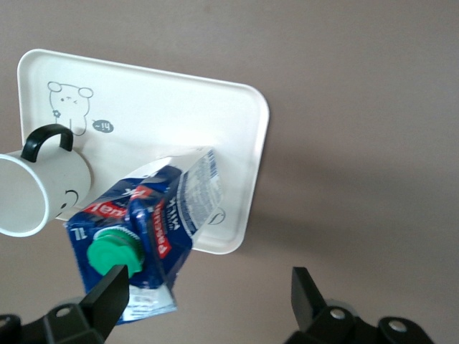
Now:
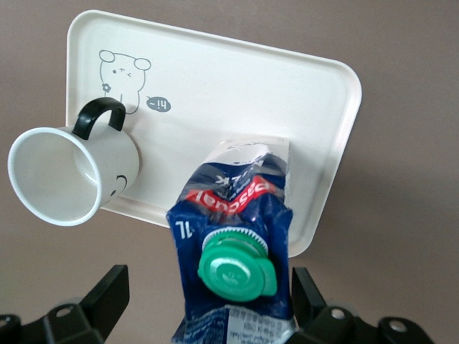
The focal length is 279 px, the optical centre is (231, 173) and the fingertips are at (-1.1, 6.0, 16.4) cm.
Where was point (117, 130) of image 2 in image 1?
[67, 150]
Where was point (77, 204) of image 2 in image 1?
[32, 217]
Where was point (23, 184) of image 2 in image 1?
out of view
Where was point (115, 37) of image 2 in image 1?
[60, 71]
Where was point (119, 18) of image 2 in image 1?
[60, 55]
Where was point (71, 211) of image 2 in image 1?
[27, 224]
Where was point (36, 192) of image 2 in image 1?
out of view
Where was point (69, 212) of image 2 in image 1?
[25, 225]
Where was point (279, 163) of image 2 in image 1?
[169, 172]
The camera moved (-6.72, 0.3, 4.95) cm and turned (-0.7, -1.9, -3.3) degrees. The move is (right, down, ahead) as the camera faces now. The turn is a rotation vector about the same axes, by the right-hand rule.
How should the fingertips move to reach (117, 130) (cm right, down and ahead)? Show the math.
Match in image 1: (67, 150)
Lens distortion: small
Without the rotation = (67, 150) rotated by (0.7, 1.9, 3.3) degrees = (81, 138)
Parallax in x = 81 - 117 = -36 px
Pixels from centre = 81 - 231 = -150 px
Depth = (focal length · move right - pixels from centre · move ahead) / parallax = (279 · (-6.72) - (-150) · 4.95) / (-36) = (-1874.88 - (-742.5)) / (-36) = -1132.38 / (-36) = 31.5 cm
Right of the camera = (x - centre x) · depth / focal length = (117 - 231) · 31.5 / 279 = -12.9 cm
Down from the camera = (y - centre y) · depth / focal length = (130 - 173) · 31.5 / 279 = -4.9 cm
From the fingertips = (right, down, depth) - fingertips = (-12.9, -4.9, 31.5) - (-1.1, 6.0, 16.4) = (-11.8, -10.9, 15.1) cm
Between the fingers? no
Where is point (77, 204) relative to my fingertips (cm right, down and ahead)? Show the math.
Match in image 1: (32, 217)
Lens distortion: small
Without the rotation = (32, 217) rotated by (0.7, 1.9, 3.3) degrees = (44, 202)
Parallax in x = 44 - 77 = -33 px
Pixels from centre = 44 - 231 = -187 px
Depth = (focal length · move right - pixels from centre · move ahead) / parallax = (279 · (-6.72) - (-187) · 4.95) / (-33) = (-1874.88 - (-925.65)) / (-33) = -949.23 / (-33) = 28.8 cm
Right of the camera ≈ -16.0 cm
Down from the camera ≈ 3.3 cm
From the fingertips = (right, down, depth) - fingertips = (-16.0, 3.3, 28.8) - (-1.1, 6.0, 16.4) = (-14.9, -2.7, 12.4) cm
Between the fingers? no
